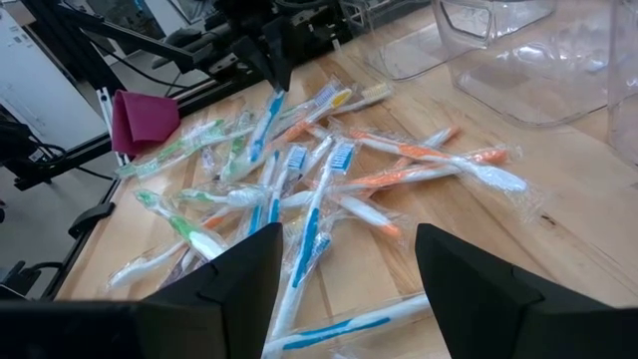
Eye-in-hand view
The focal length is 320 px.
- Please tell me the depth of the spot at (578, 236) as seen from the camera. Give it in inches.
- 7.2in.
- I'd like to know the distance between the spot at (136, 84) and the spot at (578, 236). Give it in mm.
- 734mm.
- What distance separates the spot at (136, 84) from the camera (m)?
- 0.651m.
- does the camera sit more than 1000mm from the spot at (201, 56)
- No.
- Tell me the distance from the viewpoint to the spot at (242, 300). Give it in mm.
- 69mm.
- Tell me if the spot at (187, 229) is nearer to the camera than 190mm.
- No.
